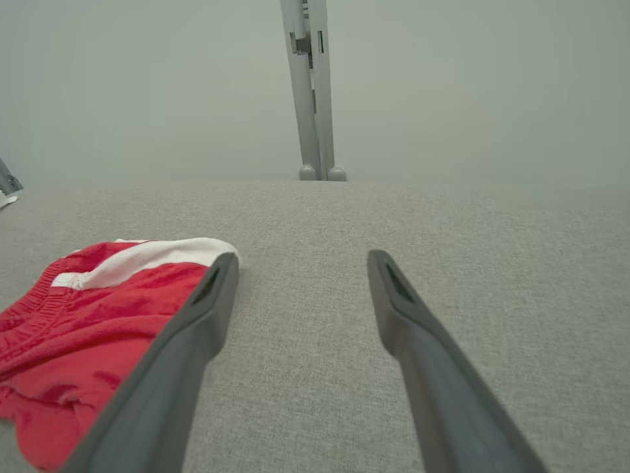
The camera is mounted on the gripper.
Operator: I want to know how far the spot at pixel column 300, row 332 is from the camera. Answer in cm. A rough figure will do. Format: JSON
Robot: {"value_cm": 23}
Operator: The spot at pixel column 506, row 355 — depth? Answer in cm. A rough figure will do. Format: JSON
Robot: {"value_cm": 21}
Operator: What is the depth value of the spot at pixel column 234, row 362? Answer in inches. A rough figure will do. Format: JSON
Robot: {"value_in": 8}
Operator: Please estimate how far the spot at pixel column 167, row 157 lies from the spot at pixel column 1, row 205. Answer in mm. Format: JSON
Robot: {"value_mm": 388}
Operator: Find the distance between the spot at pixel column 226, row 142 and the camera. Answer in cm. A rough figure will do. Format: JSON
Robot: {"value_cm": 74}
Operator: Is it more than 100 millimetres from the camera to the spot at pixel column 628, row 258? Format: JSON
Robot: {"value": true}
